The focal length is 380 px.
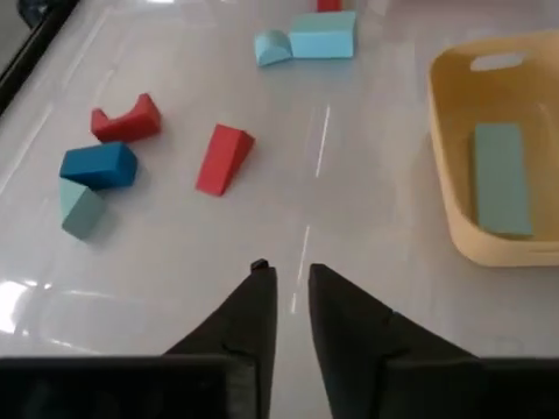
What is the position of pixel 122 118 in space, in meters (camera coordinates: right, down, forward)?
(-0.148, -0.086, 0.348)

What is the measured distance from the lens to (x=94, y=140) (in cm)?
38.0

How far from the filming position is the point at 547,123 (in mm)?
276

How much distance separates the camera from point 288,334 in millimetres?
246

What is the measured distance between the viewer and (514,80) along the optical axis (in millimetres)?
276

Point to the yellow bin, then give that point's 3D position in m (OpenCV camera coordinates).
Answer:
(514, 70), at (0.163, -0.097, 0.271)

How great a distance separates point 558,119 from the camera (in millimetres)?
270

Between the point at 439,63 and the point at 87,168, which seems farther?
the point at 87,168

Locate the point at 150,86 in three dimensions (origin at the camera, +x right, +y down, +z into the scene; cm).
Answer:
(-14.0, -13.4, 40.4)

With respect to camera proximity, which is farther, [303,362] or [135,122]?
[135,122]

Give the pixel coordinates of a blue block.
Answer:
(99, 165)

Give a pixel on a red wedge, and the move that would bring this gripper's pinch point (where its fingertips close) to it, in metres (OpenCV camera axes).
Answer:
[223,157], offset (-0.051, -0.063, 0.203)

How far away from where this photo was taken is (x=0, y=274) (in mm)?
317

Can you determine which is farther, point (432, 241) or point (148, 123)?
point (148, 123)

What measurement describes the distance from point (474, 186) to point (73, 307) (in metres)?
0.306

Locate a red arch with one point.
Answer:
(126, 119)

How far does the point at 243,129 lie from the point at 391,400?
0.311 metres

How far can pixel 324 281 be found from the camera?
93 mm

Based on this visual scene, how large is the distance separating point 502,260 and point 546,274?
0.122 feet

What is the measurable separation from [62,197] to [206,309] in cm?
16.3

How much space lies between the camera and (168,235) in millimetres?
303
